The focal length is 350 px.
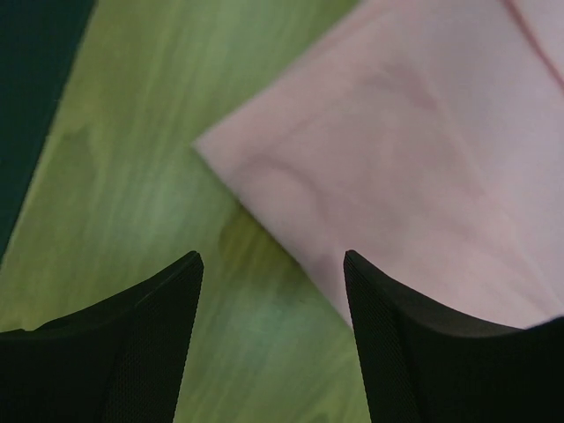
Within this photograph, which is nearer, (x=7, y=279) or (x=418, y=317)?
(x=418, y=317)

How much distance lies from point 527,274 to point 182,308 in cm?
17.1

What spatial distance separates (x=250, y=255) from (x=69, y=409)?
0.377ft

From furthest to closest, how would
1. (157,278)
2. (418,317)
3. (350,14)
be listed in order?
(350,14)
(157,278)
(418,317)

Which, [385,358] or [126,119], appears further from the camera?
[126,119]

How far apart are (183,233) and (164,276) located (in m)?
0.06

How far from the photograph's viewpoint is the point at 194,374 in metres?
0.19

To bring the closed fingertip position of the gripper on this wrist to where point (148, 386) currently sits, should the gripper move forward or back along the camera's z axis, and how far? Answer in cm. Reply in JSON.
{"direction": "back", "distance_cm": 5.7}

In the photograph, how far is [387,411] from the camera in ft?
0.29

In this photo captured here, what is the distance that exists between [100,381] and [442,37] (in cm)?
17.9

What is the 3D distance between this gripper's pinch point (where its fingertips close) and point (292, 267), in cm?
3.0

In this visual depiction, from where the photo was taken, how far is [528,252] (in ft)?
0.58

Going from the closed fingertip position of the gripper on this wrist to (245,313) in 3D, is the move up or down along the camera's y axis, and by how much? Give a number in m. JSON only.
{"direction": "down", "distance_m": 0.032}

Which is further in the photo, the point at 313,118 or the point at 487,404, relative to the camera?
the point at 313,118

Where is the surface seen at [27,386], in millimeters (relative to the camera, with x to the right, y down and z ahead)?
(-41, 27, 55)

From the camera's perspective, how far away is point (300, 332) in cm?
18.3

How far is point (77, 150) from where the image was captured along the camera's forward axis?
6.49 inches

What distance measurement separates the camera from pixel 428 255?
17.5 centimetres

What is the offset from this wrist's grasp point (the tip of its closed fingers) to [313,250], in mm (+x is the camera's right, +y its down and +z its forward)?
(20, -1, 25)

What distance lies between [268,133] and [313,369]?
4.96 inches

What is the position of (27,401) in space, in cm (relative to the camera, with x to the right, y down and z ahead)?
(-4.1, 3.0, 5.5)

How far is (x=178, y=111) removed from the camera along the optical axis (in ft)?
0.53

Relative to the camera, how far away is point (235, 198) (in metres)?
0.17

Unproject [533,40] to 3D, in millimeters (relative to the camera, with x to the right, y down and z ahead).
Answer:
(114, -79, 157)

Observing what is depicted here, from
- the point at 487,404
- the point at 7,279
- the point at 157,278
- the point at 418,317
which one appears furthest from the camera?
the point at 7,279

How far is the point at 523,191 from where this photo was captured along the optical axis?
0.17 meters

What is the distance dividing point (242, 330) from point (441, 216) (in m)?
0.12
